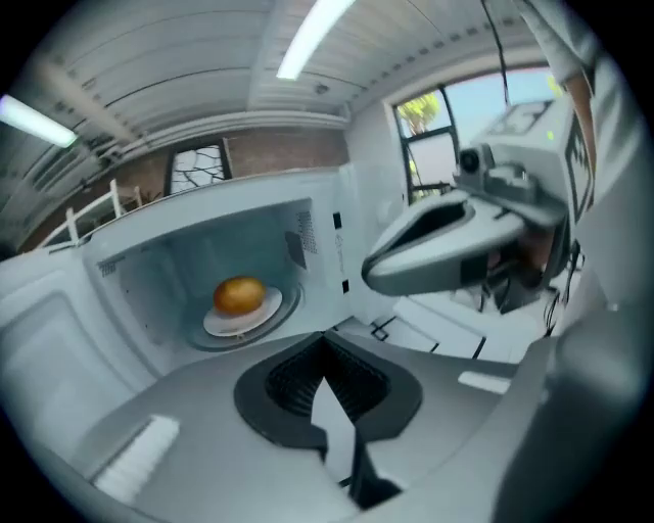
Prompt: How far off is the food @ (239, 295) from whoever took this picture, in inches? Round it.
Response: 9 inches from the camera.

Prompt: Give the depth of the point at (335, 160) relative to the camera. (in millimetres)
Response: It's roughly 2835 millimetres from the lens.

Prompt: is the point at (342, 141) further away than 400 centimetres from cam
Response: no

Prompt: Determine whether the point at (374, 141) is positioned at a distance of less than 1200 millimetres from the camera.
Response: no

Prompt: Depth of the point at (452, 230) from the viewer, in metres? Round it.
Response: Roughly 0.08 metres from the viewpoint.

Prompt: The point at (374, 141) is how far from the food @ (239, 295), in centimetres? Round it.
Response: approx 319 centimetres

